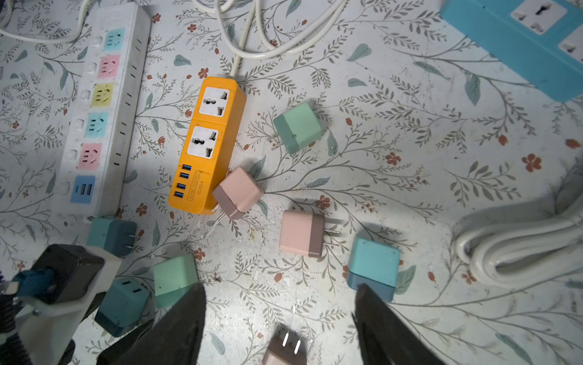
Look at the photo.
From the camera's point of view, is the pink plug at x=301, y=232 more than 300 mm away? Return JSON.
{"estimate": false}
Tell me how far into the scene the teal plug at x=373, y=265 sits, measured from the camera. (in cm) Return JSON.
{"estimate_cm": 19.4}
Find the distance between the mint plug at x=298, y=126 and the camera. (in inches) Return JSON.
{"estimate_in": 9.1}
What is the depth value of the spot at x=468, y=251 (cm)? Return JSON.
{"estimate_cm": 19.6}
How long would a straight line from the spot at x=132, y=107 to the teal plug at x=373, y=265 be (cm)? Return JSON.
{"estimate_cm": 37.4}
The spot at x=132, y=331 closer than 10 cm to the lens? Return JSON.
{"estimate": false}
